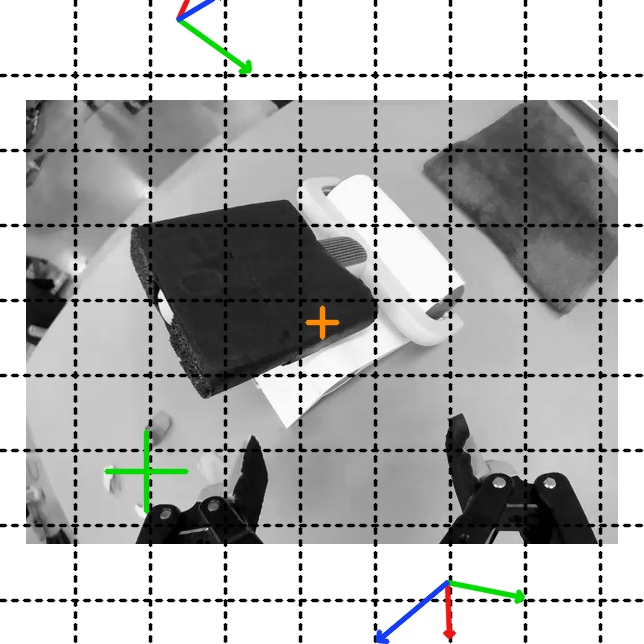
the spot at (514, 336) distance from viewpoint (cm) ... 22.4
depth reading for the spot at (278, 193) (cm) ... 28.1
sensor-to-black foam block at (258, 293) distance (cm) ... 13.1
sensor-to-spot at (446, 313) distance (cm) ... 20.7
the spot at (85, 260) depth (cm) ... 141.8
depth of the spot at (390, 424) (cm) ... 23.1
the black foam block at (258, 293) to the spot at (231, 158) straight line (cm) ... 23.9
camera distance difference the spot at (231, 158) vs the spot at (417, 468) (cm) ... 8.0
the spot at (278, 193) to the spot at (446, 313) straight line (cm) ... 17.7
